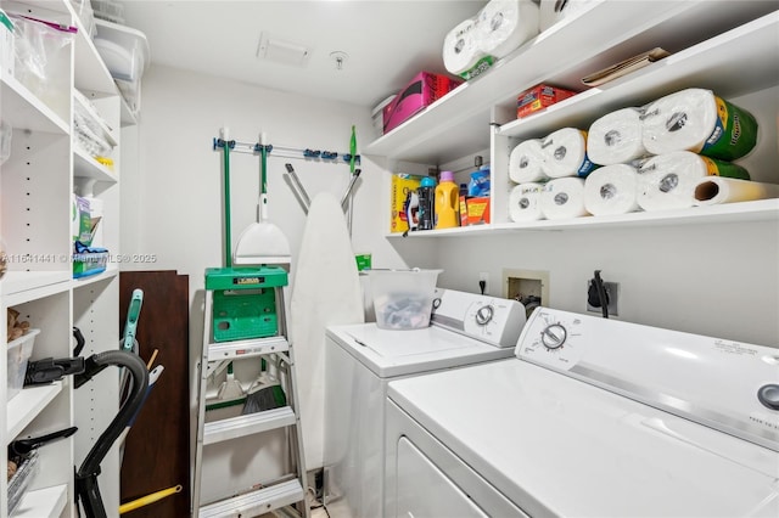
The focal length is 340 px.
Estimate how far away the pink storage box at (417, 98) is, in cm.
166.8
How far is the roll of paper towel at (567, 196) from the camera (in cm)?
119.1
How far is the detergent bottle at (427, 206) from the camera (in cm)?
201.8
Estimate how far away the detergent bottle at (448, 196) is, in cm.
182.9
